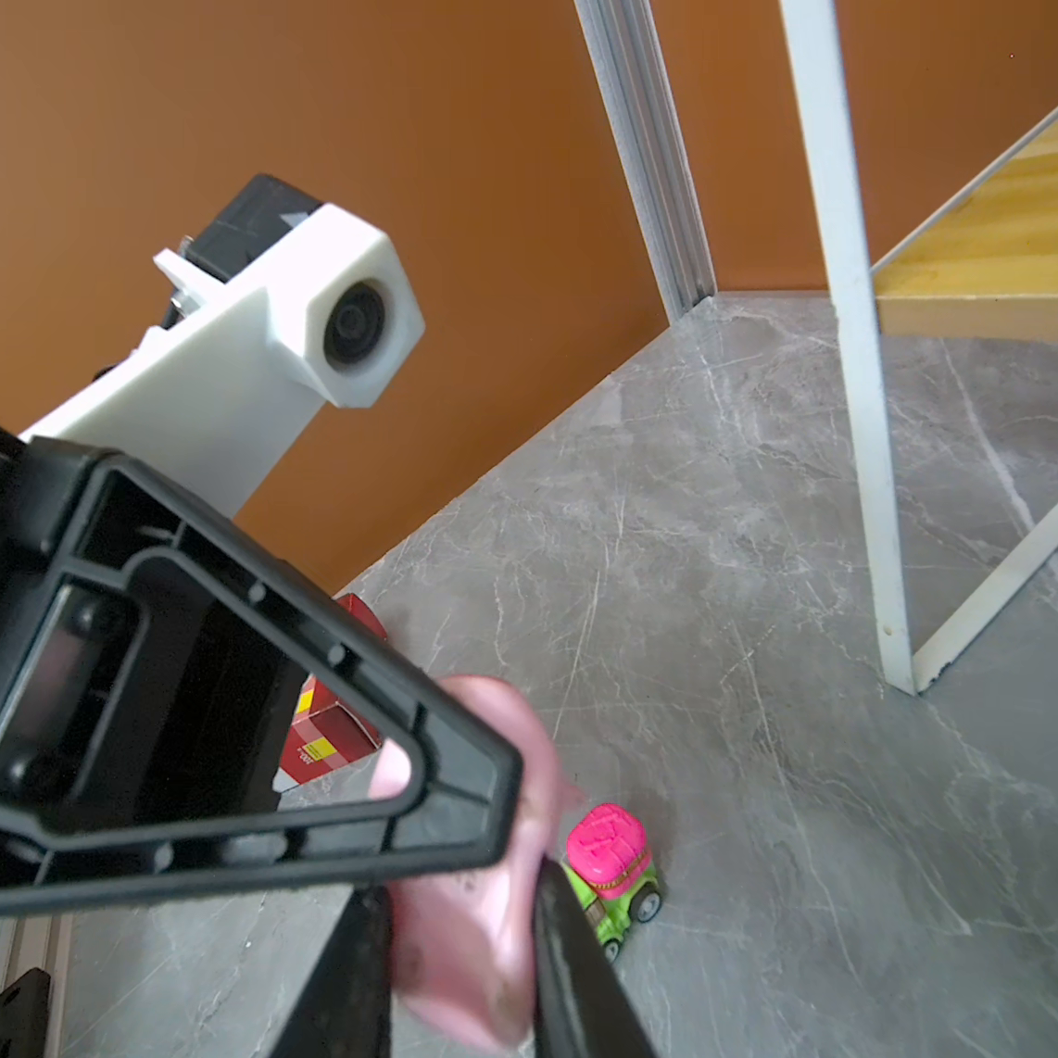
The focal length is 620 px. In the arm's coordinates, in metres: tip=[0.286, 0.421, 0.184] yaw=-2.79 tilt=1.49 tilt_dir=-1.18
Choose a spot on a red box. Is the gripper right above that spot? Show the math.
Red box: at (335, 738)
Going straight down, the gripper lands at: (451, 892)
Offset right in the image ≈ -0.151 m
Offset up in the image ≈ 0.201 m
Image right, in the arm's axes = (cos(yaw), sin(yaw)) = (cos(-2.79), sin(-2.79)) = (-0.939, -0.344)
Image up, in the arm's axes = (-sin(yaw), cos(yaw)) = (0.344, -0.939)
Move = offset right × image right + offset up × image up = -0.151 × (-0.939, -0.344) + 0.201 × (0.344, -0.939) = (0.211, -0.137) m
Goal = tip + move = (0.286, 0.421) + (0.211, -0.137) = (0.497, 0.284) m
Distance to move = √(0.211² + (-0.137)²) = 0.252 m
Lined up (within 0.02 m)? 0.252 ≥ 0.02, so no
